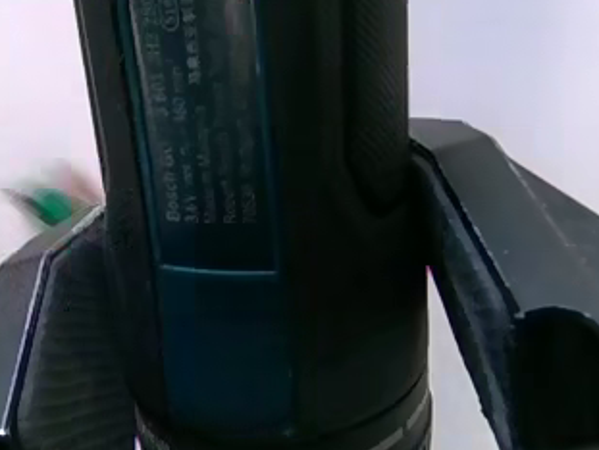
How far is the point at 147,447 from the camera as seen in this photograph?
3.38 inches

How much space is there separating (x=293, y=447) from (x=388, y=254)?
22 mm

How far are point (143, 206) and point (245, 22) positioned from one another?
0.020 meters

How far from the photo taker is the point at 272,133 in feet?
0.221

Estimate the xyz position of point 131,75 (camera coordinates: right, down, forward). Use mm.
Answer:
(-15, -13, 66)

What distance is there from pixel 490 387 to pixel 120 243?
3.6cm

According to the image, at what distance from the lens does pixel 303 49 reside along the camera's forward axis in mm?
65

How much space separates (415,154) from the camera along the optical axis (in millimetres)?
77

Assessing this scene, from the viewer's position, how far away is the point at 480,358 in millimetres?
69

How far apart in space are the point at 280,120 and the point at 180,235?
0.58 inches

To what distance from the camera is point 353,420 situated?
0.260 ft

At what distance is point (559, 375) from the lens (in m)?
0.065

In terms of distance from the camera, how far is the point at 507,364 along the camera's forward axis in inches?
2.56

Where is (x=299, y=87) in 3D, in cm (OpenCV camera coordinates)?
(0.0, -1.2, 6.6)

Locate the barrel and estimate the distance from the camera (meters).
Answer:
(245, 81), 0.065 meters
